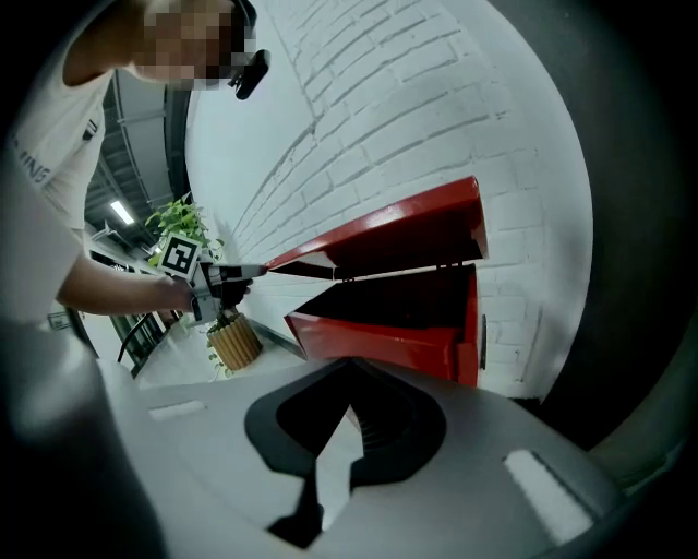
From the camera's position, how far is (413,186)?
0.277m

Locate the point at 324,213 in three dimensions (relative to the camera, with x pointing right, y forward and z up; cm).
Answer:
(-7.4, 44.0, 17.8)

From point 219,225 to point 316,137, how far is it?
4.711 feet

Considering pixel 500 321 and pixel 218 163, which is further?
pixel 218 163

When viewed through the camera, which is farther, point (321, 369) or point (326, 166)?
point (326, 166)

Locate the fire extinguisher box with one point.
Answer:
(382, 333)

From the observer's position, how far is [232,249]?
1206 mm

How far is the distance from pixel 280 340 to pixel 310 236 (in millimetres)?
1193

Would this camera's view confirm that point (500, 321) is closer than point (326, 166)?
Yes

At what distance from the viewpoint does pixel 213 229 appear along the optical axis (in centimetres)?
152.2

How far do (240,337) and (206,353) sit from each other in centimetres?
61.2

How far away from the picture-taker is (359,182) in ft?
1.118

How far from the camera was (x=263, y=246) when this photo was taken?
0.781 meters

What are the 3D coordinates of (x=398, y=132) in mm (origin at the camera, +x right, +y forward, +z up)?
(89, 243, 270)

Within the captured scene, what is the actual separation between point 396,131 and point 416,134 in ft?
0.130

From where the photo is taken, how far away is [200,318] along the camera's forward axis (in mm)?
220

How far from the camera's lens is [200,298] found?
0.214 meters

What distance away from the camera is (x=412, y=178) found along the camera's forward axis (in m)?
0.272
